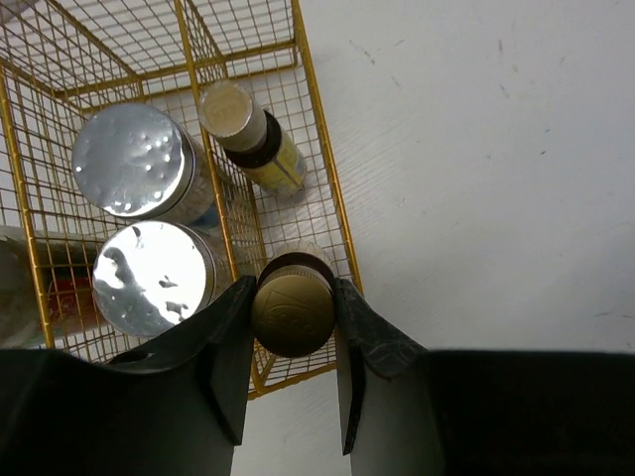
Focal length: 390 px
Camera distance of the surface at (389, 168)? Looks like 37.1 centimeters.
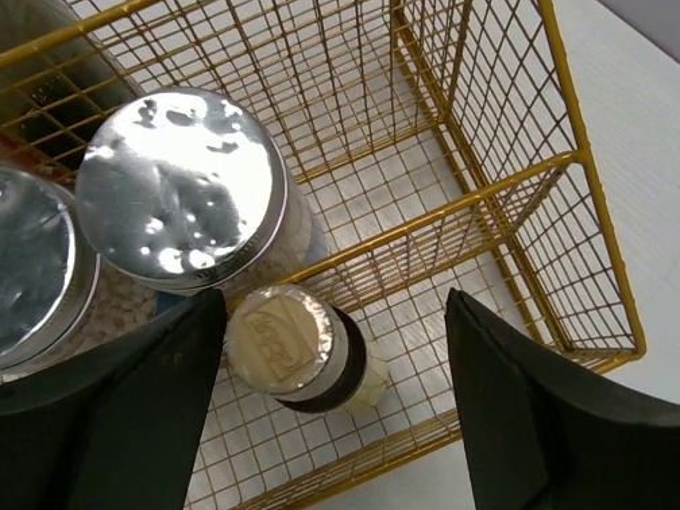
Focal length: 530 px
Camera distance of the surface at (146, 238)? Looks like 14.5 centimeters.
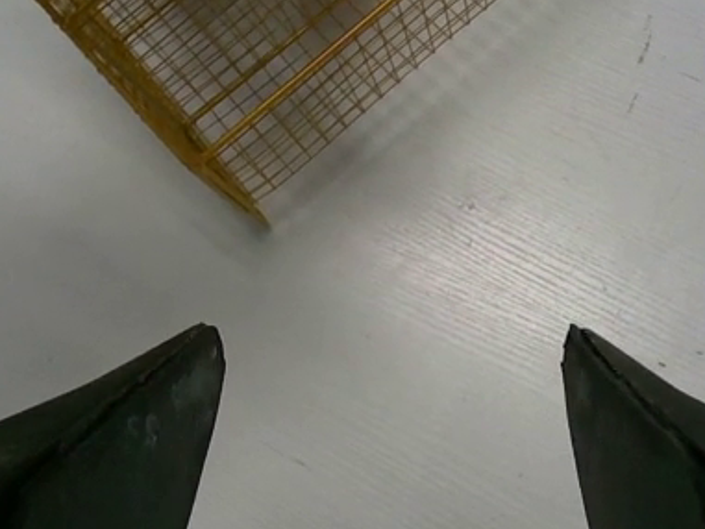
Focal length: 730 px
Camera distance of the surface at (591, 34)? Looks like 43.4 centimeters.
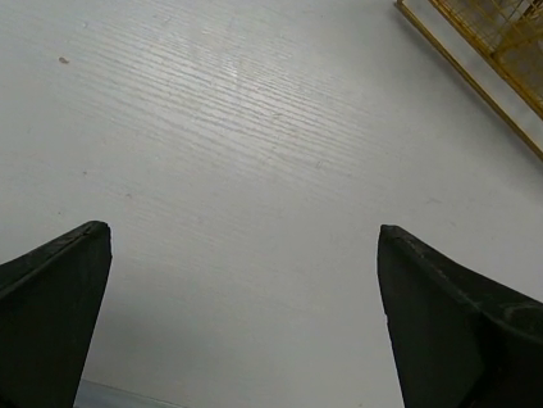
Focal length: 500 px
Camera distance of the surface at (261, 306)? Looks like 38.4 centimeters.
